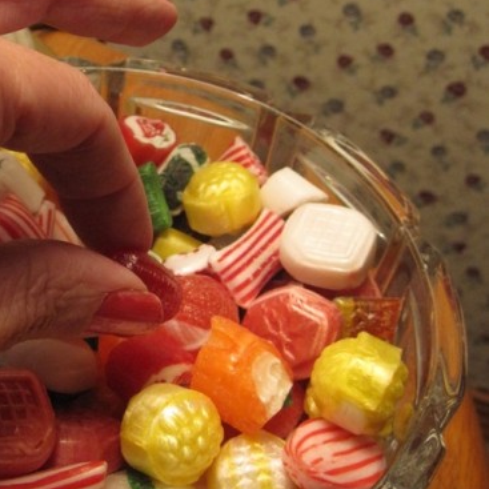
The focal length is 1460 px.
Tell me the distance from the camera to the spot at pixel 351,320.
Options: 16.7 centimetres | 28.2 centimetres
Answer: 28.2 centimetres
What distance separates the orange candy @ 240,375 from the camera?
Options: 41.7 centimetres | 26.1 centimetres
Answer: 26.1 centimetres
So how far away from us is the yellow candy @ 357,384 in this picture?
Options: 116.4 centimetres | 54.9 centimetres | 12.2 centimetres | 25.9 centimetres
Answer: 25.9 centimetres
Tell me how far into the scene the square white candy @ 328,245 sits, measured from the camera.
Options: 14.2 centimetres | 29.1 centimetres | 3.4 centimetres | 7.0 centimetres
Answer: 29.1 centimetres
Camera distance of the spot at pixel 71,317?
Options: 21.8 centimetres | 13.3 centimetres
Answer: 21.8 centimetres
